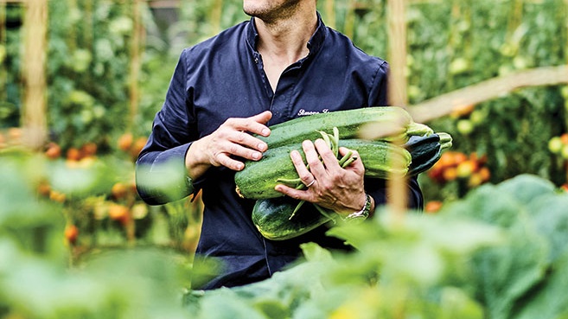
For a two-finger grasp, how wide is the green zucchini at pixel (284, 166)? 0.08 meters
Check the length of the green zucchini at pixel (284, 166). 0.36 meters
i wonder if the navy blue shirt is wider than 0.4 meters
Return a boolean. true
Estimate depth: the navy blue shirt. 2.85 meters
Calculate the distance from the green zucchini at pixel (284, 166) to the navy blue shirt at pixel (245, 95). 0.28 meters
